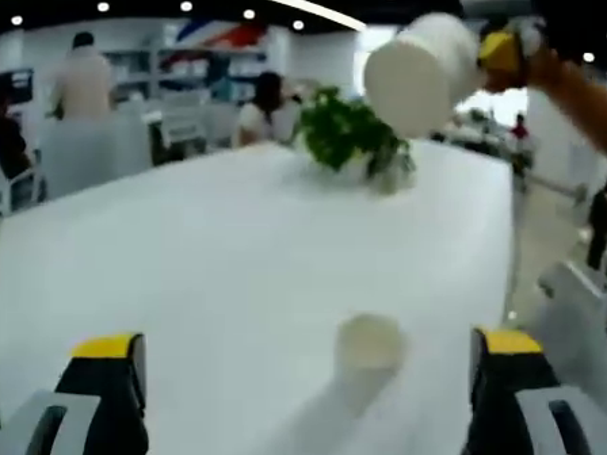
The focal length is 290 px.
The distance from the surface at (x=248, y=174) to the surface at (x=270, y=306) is 66 cm.
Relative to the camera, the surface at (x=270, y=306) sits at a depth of 44 cm.
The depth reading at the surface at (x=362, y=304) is 46 cm.
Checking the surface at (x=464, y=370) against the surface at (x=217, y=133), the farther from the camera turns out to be the surface at (x=217, y=133).
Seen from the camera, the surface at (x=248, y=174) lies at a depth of 100 cm.
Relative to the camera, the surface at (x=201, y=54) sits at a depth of 451 cm.
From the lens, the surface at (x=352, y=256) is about 58 cm away.
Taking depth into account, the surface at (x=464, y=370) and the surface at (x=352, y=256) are 32 cm apart.
